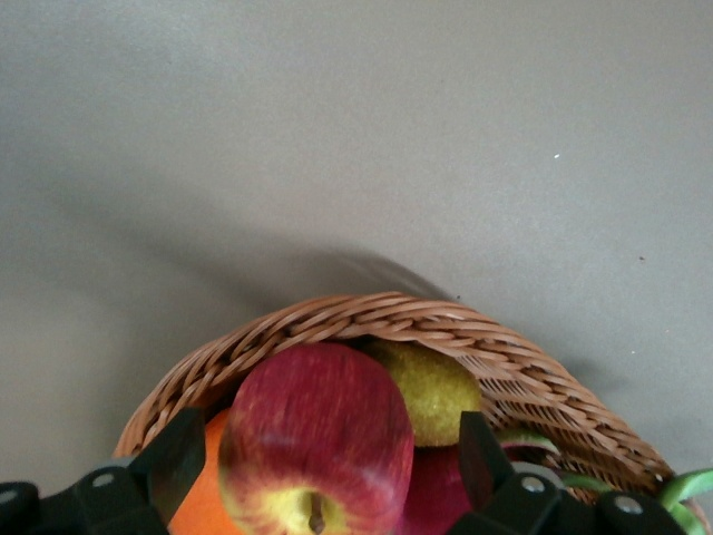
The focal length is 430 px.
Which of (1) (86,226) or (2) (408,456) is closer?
(2) (408,456)

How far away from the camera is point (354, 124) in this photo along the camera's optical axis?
0.22 meters

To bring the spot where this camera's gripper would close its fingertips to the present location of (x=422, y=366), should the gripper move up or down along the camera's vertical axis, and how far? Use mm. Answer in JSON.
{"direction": "up", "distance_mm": 20}

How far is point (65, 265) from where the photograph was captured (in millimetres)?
224

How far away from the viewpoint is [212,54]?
20.4cm

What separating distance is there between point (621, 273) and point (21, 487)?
0.920ft

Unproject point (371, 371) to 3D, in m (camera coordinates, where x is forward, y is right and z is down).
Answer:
(0.160, 0.004, 0.037)

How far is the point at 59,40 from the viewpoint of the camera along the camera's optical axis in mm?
197

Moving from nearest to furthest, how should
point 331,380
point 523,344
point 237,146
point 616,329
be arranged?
point 331,380 → point 523,344 → point 237,146 → point 616,329

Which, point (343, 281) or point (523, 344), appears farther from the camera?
point (343, 281)

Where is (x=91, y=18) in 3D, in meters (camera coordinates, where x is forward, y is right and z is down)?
(0.196, -0.123, -0.116)

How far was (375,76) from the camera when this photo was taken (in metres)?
0.21

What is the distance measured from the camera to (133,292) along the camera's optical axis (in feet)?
0.76

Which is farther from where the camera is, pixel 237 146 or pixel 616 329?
pixel 616 329

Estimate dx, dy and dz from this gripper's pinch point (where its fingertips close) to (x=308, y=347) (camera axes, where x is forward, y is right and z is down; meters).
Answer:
(0.002, -0.010, -0.033)

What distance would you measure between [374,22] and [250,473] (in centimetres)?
20.0

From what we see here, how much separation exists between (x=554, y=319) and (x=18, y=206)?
296mm

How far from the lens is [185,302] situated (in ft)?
0.77

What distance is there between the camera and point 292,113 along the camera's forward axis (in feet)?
0.70

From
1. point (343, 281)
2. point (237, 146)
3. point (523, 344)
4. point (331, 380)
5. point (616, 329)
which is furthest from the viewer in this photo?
point (616, 329)

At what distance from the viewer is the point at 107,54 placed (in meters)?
0.20

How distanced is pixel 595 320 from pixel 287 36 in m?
0.23

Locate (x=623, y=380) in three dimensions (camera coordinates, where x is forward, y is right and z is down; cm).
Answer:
(27.0, 16.6, 6.8)

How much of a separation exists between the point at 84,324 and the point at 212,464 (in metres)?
0.12

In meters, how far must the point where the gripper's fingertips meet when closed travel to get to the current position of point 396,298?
0.06

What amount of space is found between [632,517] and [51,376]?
275mm

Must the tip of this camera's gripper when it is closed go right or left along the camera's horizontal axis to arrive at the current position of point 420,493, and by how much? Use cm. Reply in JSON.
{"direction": "right", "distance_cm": 3.7}
